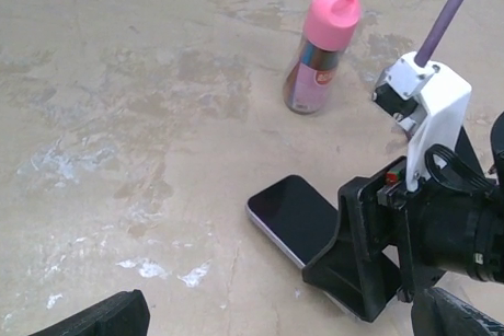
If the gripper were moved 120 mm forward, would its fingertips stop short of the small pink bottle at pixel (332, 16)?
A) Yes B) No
A

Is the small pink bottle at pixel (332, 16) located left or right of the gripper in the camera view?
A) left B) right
B

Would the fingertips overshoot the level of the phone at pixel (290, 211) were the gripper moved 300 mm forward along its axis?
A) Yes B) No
A

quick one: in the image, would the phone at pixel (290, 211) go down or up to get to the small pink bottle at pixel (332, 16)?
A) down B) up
B

